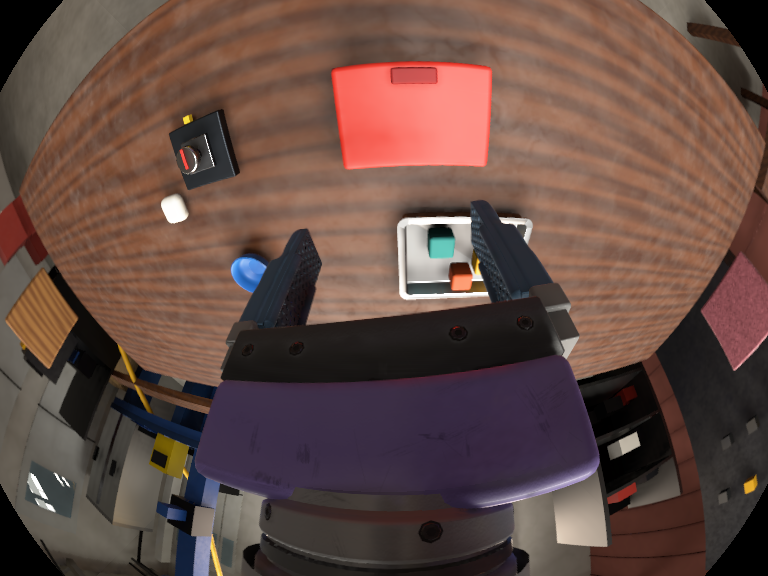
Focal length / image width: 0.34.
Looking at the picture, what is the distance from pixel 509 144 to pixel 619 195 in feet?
0.877

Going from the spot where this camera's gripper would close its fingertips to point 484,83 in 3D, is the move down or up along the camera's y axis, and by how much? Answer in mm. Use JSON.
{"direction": "up", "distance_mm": 194}

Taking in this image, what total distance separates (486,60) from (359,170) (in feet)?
0.786

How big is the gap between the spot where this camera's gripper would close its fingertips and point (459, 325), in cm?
9.8

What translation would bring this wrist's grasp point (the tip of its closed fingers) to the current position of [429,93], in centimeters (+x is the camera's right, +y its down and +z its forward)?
(4.6, -18.0, 7.5)

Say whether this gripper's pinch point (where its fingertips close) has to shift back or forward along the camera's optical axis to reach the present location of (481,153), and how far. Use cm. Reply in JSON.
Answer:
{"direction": "forward", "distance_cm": 12.0}

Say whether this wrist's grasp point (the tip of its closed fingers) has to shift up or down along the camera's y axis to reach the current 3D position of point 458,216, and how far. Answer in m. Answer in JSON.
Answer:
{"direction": "up", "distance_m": 0.071}

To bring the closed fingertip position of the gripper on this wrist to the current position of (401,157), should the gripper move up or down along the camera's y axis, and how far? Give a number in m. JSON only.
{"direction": "up", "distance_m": 0.122}

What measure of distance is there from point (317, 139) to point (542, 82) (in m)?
0.329

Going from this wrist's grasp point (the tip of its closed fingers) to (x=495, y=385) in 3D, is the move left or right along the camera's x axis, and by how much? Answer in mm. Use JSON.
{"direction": "right", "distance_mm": 19}

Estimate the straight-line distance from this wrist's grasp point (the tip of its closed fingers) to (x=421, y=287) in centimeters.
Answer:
33.5

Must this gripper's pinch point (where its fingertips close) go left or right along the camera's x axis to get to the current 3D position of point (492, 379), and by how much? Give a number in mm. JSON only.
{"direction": "right", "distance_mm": 19}

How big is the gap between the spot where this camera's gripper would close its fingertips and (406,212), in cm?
25.7

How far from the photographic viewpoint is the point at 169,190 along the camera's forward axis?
342mm

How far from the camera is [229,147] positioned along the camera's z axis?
0.296 meters

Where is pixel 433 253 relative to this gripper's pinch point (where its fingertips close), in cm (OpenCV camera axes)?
(7.3, -2.1, 24.5)

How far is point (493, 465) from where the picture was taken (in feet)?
0.119

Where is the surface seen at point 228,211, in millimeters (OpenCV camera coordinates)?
(-271, -133, 384)

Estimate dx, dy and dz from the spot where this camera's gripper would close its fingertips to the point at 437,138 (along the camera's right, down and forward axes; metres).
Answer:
(0.058, -0.141, 0.112)

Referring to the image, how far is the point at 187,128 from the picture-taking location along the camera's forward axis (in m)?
0.258
